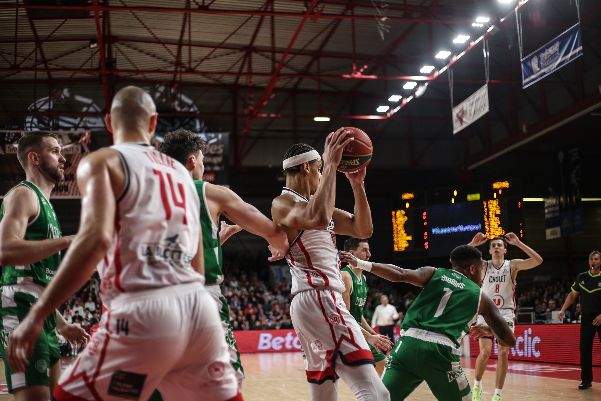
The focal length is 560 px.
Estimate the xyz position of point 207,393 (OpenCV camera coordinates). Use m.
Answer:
(-0.39, 0.81, 2.36)

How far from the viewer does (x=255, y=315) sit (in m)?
22.5

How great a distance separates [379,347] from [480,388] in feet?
12.5

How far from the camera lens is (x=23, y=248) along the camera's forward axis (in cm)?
328

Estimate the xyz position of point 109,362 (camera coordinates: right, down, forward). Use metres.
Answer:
(-0.74, 0.63, 2.20)

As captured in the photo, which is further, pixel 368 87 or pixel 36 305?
pixel 368 87

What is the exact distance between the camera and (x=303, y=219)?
3666mm

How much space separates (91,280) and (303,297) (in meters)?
21.5

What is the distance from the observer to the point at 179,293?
2303mm

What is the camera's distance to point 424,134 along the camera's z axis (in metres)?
23.4

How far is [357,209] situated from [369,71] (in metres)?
16.1

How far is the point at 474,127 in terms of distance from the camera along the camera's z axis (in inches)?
881

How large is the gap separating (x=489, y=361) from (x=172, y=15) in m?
12.5

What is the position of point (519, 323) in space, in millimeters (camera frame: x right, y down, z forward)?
(6253, 3505, 16094)

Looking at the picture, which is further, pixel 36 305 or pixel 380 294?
pixel 380 294

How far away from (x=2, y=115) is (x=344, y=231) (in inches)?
804

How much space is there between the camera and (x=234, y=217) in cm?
331

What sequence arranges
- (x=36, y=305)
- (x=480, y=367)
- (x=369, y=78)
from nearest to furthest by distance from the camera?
(x=36, y=305) → (x=480, y=367) → (x=369, y=78)

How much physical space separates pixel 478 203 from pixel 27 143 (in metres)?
16.5

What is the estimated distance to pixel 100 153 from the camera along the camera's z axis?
230 cm

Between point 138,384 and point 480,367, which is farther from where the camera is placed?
point 480,367

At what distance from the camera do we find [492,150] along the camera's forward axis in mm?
20234

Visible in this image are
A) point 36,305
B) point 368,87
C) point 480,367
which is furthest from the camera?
point 368,87
